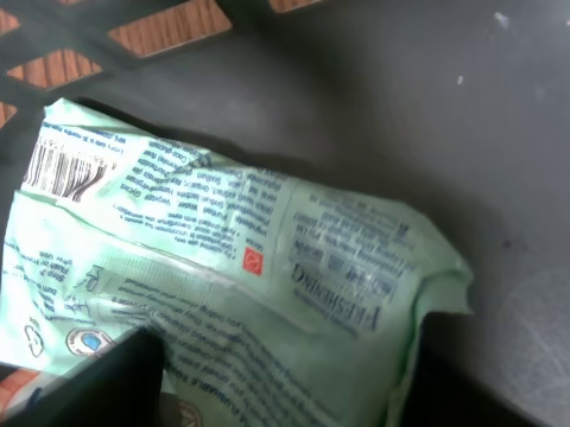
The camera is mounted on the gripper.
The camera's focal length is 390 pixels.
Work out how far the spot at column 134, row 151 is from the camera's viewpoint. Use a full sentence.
Measured from the camera, the spot at column 134, row 151 is 3.8 inches away.
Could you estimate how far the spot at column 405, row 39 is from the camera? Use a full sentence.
Looking through the camera, the spot at column 405, row 39 is about 3.9 inches away.
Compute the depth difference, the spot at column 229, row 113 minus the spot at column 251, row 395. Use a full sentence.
The additional distance from the camera to the spot at column 229, row 113, beyond the spot at column 251, row 395, is 1.1 inches.
